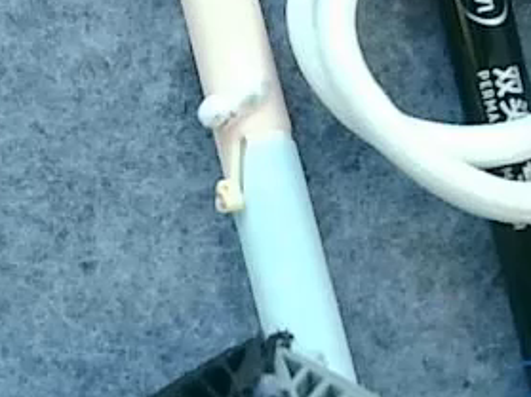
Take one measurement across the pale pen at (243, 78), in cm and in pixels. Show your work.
True size ≈ 1.1 cm
Endpoints: (202, 89), (274, 70)
Apparent size = √((274 - 202)² + (89 - 70)²) = 74 px
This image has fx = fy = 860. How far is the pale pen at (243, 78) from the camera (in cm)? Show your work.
Distance from the camera = focal length × true size / apparent size = 860 × 1.1 / 74 = 12.8 cm
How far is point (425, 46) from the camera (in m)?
0.136
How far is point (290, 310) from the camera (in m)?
0.125
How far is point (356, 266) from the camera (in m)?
0.133
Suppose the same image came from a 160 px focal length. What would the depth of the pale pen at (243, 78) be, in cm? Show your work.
Distance from the camera = focal length × true size / apparent size = 160 × 1.1 / 74 = 2.4 cm
